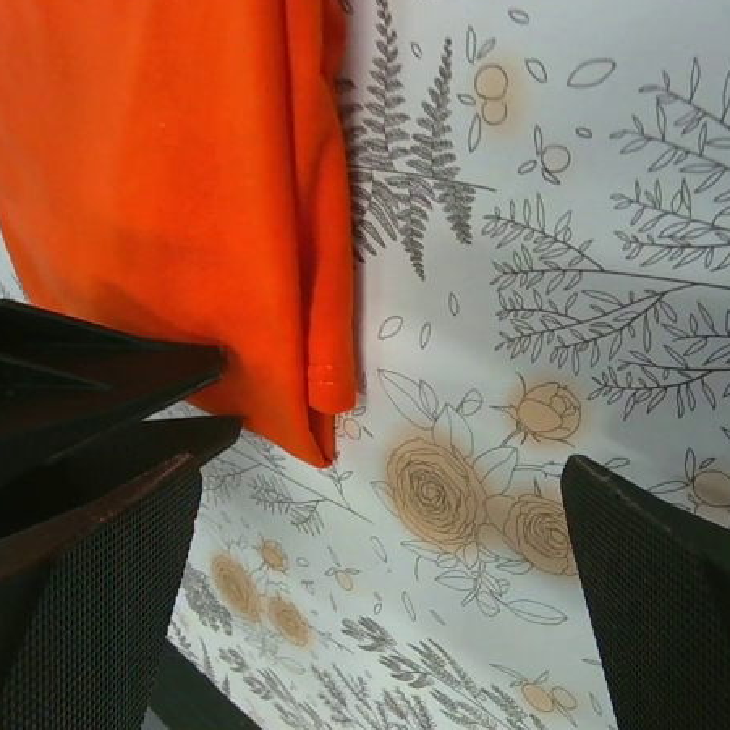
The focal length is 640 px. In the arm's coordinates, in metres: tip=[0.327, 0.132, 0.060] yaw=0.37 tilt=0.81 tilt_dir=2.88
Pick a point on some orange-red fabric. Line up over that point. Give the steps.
Orange-red fabric: at (156, 133)
Spot straight below the gripper: (490, 401)
Gap right in the picture ≈ -0.111 m
Gap up in the picture ≈ 0.070 m
Picture right, in the arm's axes = (cos(yaw), sin(yaw)) = (cos(0.37), sin(0.37)) = (0.932, 0.362)
Picture up, in the arm's axes = (-sin(yaw), cos(yaw)) = (-0.362, 0.932)
Move = gap right × picture right + gap up × picture up = -0.111 × (0.932, 0.362) + 0.070 × (-0.362, 0.932) = (-0.129, 0.025) m
Target = tip + move = (0.327, 0.132) + (-0.129, 0.025) = (0.198, 0.157) m
Distance to move = √((-0.129)² + 0.025²) = 0.131 m
Already lined up (within 0.02 m)? 0.131 ≥ 0.02, so no
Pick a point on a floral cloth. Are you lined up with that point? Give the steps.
Floral cloth: at (628, 201)
Spot straight below the gripper: (490, 401)
Gap right in the picture ≈ 0.031 m
Gap up in the picture ≈ 0.059 m
Picture right, in the arm's axes = (cos(yaw), sin(yaw)) = (cos(0.37), sin(0.37)) = (0.932, 0.362)
Picture up, in the arm's axes = (-sin(yaw), cos(yaw)) = (-0.362, 0.932)
Move = gap right × picture right + gap up × picture up = 0.031 × (0.932, 0.362) + 0.059 × (-0.362, 0.932) = (0.008, 0.066) m
Target = tip + move = (0.327, 0.132) + (0.008, 0.066) = (0.335, 0.198) m
Distance to move = √(0.008² + 0.066²) = 0.066 m
Lined up (within 0.02 m)? 0.066 ≥ 0.02, so no
